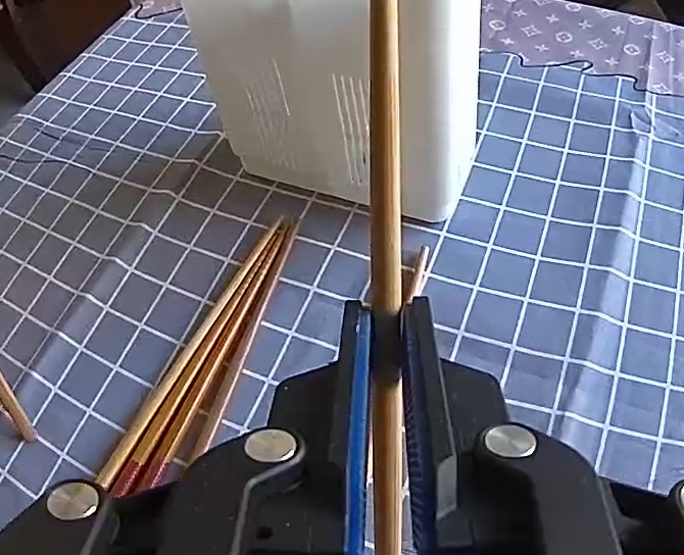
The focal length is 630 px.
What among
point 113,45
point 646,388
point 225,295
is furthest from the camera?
point 113,45

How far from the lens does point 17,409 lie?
0.900 ft

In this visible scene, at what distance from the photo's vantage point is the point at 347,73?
0.267 meters

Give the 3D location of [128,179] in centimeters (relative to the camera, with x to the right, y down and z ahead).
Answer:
(-14.0, -6.1, 39.1)

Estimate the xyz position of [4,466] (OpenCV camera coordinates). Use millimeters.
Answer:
(-174, 104, 284)

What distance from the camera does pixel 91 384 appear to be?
0.309 m

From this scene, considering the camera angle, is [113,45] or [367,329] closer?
[367,329]

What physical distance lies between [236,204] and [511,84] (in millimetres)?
196

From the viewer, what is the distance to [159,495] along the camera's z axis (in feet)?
0.262

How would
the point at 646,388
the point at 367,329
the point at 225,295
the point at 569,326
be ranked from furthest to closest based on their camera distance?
the point at 225,295 → the point at 569,326 → the point at 646,388 → the point at 367,329

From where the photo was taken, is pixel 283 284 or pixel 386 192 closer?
pixel 386 192

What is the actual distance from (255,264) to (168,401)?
0.088 m

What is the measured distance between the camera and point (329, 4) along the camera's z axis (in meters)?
0.237

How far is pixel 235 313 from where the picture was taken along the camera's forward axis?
318mm

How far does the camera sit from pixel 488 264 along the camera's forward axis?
319 mm

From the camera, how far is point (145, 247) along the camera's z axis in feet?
1.165

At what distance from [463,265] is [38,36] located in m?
1.685

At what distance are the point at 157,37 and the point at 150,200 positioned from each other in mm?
191

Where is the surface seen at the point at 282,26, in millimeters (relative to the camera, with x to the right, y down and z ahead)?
(-27, -109, 259)

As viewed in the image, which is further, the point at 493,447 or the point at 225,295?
the point at 225,295

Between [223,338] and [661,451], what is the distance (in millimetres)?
214

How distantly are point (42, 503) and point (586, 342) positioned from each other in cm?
26.1

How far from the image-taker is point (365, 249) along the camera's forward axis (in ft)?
1.100
